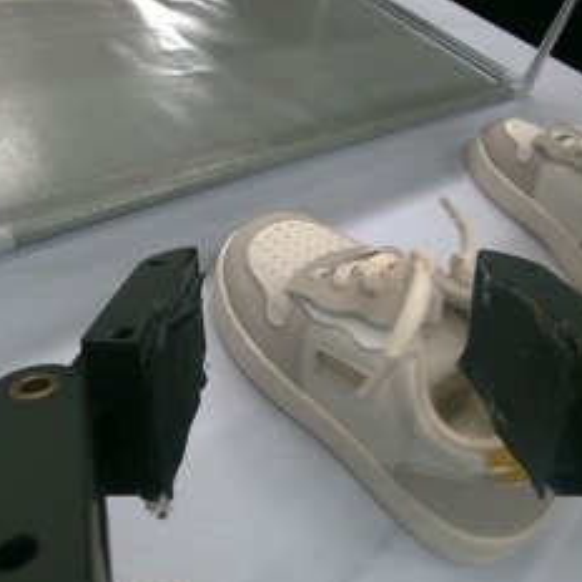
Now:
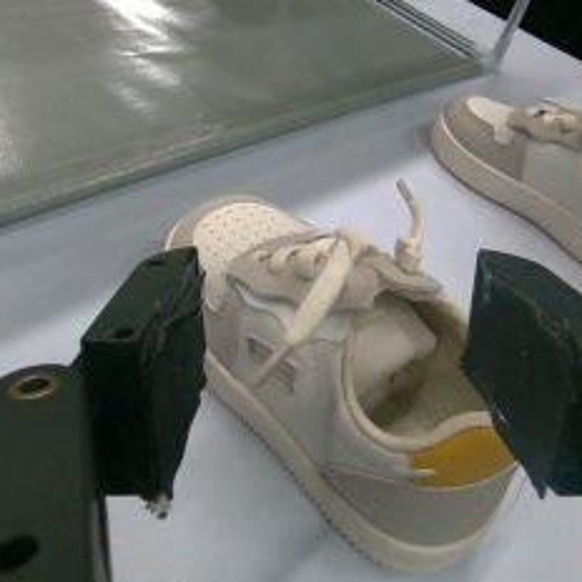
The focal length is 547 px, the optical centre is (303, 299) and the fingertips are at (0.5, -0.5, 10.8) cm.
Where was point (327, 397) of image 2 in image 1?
[404, 404]
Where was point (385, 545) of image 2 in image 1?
[453, 539]
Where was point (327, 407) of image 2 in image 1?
[404, 414]
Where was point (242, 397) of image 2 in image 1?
[307, 406]
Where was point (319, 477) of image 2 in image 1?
[390, 478]
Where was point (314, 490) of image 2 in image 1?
[381, 489]
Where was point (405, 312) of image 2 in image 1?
[455, 324]
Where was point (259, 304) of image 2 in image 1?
[328, 319]
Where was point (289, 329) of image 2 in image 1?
[363, 343]
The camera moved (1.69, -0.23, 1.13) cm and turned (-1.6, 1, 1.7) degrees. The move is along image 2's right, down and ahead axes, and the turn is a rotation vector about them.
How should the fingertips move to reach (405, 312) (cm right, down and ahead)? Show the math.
Match in image 1: (455, 324)
Lens distortion: small
Corrected for the turn = (455, 324) rotated by (1.6, -1, -1.7) degrees = (445, 304)
Shift in x = 445 − 405 = 40 px
Pixels from centre = 445 − 303 = 142 px
Depth = (focal length × move right − pixels from centre × move ahead) / shift = (547 × 1.69 − 142 × 1.13) / 40 = (924.43 − 160.46) / 40 = 763.97 / 40 = 19.1 cm
Right of the camera = (x − centre x) × depth / focal length = (405 − 303) × 19.1 / 547 = 3.6 cm
Down from the camera = (y − centre y) × depth / focal length = (312 − 299) × 19.1 / 547 = 0.5 cm
From the fingertips = (right, down, depth) − fingertips = (3.6, 0.5, 19.1) − (0.5, -0.5, 10.8) = (3.1, 1.0, 8.3) cm
If I closed now, would that point be between the fingertips? no
